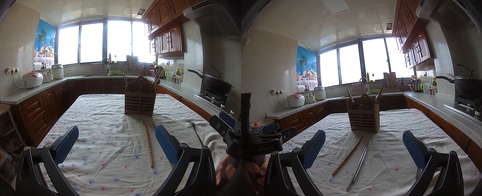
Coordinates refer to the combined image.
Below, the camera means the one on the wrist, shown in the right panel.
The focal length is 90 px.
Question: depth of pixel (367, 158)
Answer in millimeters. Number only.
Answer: 262

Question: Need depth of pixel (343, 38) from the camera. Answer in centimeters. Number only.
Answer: 196.4

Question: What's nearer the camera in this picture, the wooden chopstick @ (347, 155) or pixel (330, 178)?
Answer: pixel (330, 178)

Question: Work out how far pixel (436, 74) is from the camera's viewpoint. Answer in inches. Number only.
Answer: 31.3

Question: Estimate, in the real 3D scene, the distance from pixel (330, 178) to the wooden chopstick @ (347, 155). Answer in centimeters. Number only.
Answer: 11.0

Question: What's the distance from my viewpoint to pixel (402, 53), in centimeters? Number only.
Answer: 184.5

